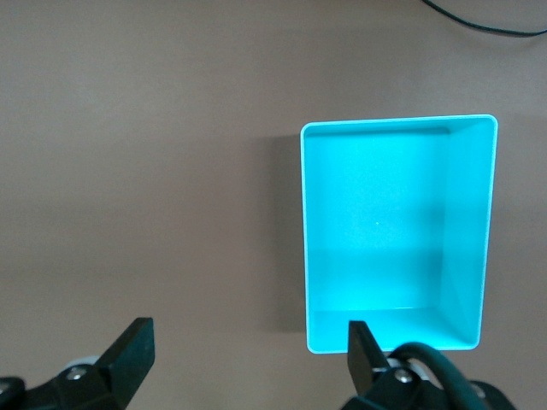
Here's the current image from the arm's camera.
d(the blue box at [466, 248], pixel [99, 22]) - 629mm
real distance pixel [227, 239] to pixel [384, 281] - 267mm
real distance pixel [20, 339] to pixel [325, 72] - 696mm
